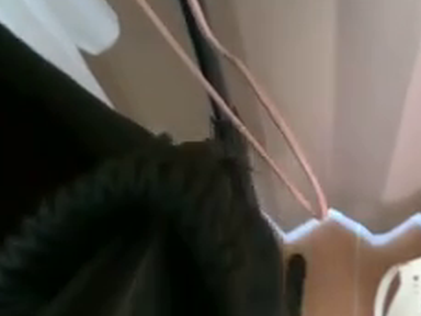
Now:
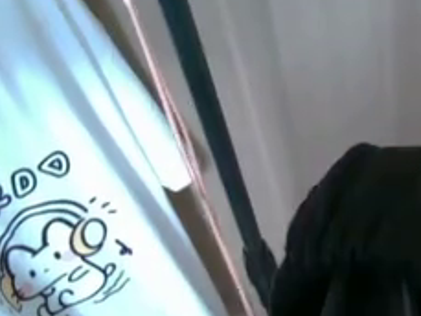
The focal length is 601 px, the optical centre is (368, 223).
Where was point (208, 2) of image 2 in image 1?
out of view
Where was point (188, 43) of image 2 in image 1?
out of view
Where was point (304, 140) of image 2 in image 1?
out of view
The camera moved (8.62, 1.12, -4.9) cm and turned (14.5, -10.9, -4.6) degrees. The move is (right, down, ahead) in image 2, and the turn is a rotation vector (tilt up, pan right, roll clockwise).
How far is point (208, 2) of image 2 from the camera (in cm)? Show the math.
Same point in image 1: out of view, so can't triangulate
Estimated depth ~ 68.4 cm
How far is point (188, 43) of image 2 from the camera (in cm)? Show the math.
Same point in image 1: out of view, so can't triangulate
Estimated depth ~ 41.2 cm
